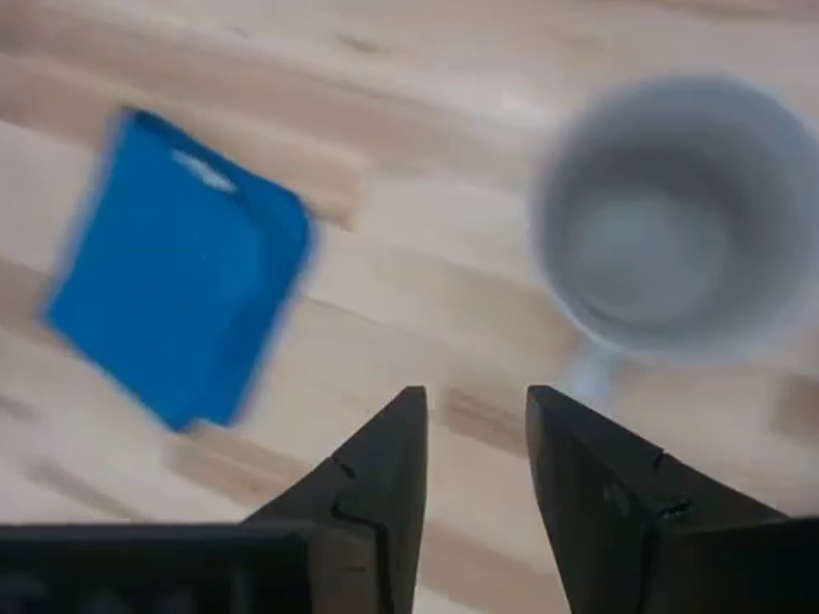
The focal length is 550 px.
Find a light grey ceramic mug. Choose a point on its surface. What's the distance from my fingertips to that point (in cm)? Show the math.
Where the fingertips would meet: pixel (475, 402), depth ≈ 10.9 cm
Light grey ceramic mug: pixel (688, 203), depth ≈ 27.6 cm
Ahead = object depth - fingertip depth = 27.6 - 10.9 = 16.7 cm
Right of the fingertips ≈ 12.3 cm
Down from the fingertips ≈ -7.1 cm
Total distance = √(ahead² + right² + down²) = √(16.7² + 12.3² + (-7.1)²) = 21.9 cm
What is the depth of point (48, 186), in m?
0.363
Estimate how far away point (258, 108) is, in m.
0.328
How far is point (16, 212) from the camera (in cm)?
36.9
